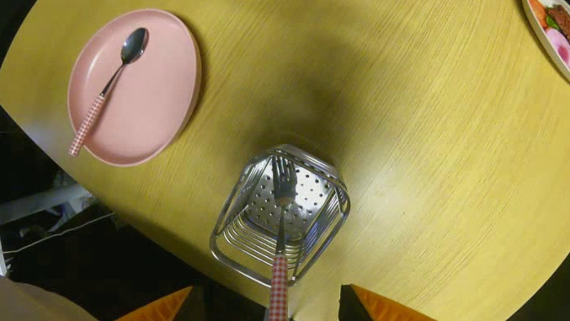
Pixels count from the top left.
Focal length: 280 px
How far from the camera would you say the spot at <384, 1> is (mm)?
239 mm
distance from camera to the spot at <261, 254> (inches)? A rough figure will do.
11 in
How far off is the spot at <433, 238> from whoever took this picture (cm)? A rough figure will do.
26 cm
